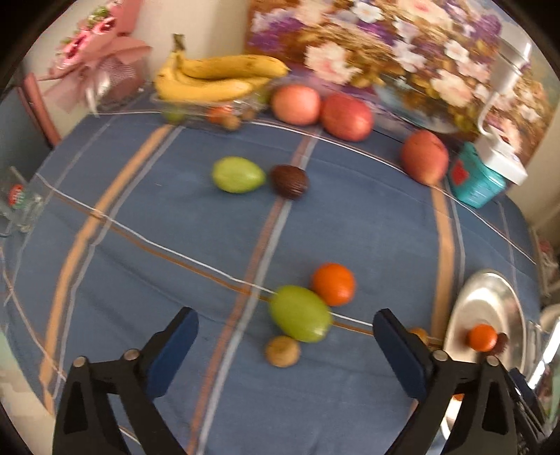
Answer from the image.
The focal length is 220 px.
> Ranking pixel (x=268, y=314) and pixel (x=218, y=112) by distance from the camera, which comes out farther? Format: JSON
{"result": "pixel (x=218, y=112)"}
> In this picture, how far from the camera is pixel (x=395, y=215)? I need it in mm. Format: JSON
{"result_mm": 228}
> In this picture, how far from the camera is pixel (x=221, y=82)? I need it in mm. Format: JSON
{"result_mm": 222}
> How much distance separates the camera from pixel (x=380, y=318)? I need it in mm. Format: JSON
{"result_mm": 92}
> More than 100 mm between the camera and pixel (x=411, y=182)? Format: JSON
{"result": true}
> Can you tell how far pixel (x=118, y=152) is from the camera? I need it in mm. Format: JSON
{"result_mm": 245}
